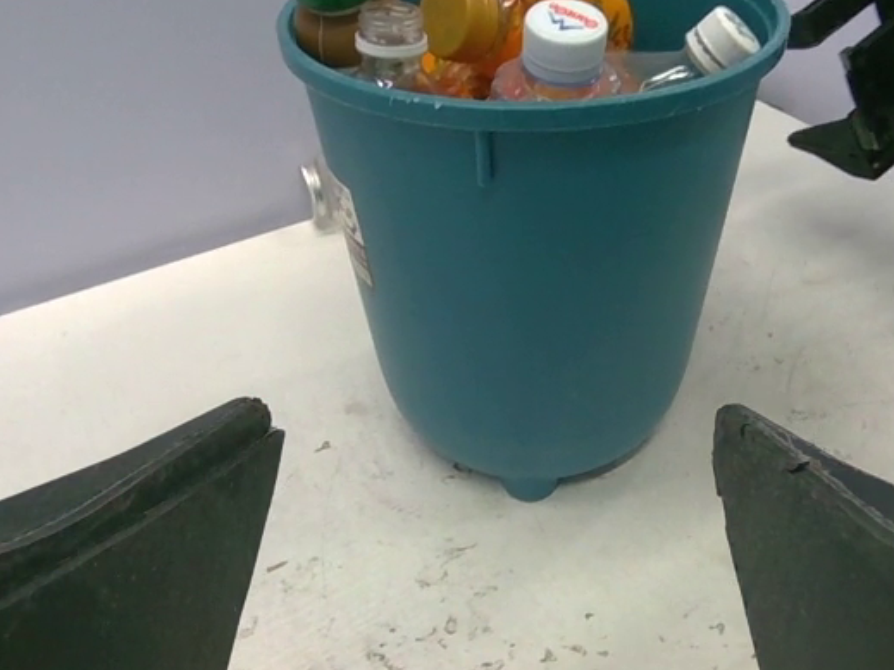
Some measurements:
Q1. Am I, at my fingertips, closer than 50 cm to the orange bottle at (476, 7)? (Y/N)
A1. Y

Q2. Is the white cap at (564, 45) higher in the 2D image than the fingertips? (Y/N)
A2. Y

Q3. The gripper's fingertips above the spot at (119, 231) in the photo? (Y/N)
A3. N

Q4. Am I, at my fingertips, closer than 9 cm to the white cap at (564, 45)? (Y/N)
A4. N

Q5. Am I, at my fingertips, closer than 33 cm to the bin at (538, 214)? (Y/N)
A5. Y

